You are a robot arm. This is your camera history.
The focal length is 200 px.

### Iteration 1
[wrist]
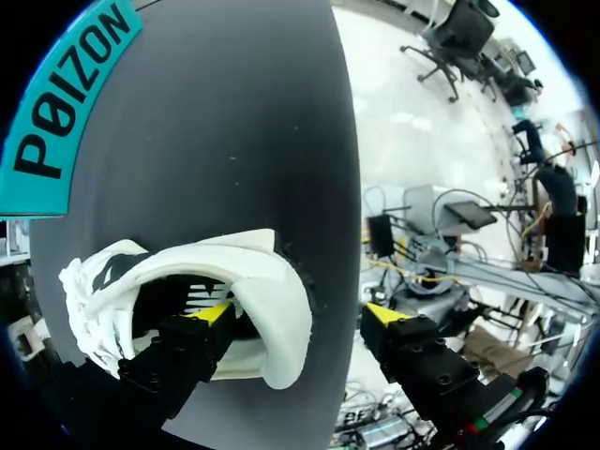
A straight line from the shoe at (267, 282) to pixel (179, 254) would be 5.6 centimeters long.
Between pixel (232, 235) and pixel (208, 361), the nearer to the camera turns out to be pixel (208, 361).
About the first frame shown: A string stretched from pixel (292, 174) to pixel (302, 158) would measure 1.9 centimeters.

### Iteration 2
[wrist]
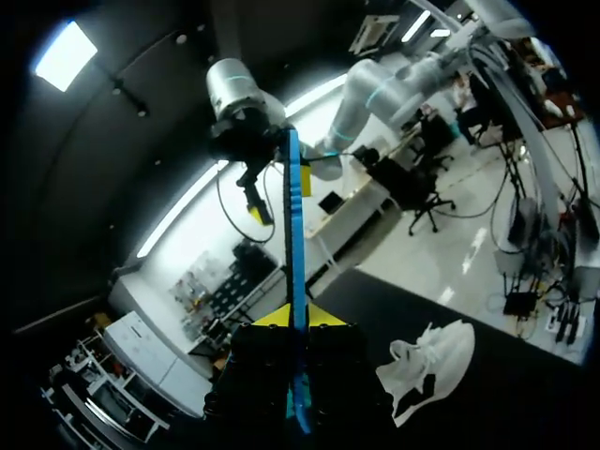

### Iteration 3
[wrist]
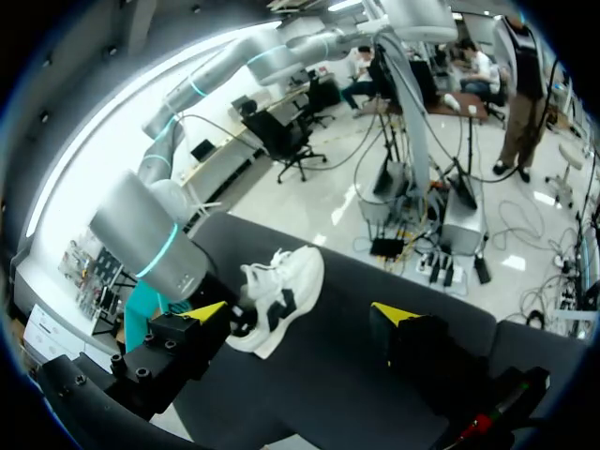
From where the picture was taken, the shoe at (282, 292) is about 38.1 centimeters away.
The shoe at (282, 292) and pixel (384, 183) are 103.1 centimeters apart.
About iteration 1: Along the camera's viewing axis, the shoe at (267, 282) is 8.3 centimeters out.
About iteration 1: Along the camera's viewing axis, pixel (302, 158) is 17.5 centimeters out.
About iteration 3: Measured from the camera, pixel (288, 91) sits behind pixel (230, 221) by 259.1 centimeters.
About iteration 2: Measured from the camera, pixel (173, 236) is 301.6 centimeters away.
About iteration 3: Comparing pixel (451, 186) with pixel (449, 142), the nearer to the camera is pixel (451, 186).
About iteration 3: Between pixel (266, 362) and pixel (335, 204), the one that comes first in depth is pixel (266, 362).
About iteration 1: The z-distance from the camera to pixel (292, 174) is 17.4 centimeters.
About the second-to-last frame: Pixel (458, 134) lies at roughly 292.9 centimeters from the camera.
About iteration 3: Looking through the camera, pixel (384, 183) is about 113.8 centimeters away.
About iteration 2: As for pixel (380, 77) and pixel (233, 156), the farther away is pixel (380, 77).
